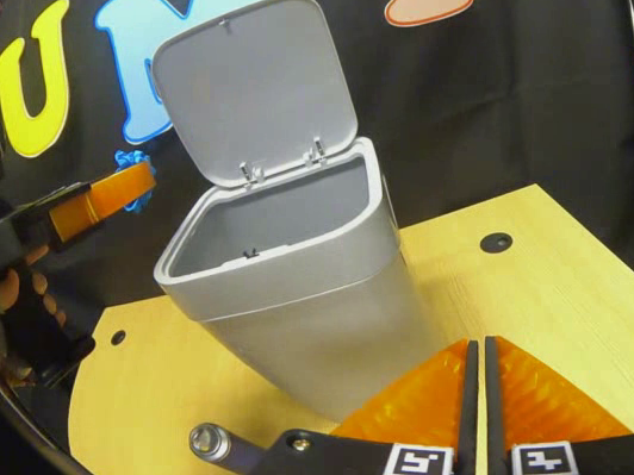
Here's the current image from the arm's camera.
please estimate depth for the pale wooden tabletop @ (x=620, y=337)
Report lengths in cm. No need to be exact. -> 32
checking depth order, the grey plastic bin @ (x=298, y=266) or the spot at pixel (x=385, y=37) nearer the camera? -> grey plastic bin @ (x=298, y=266)
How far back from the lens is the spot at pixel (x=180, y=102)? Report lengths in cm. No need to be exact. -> 39
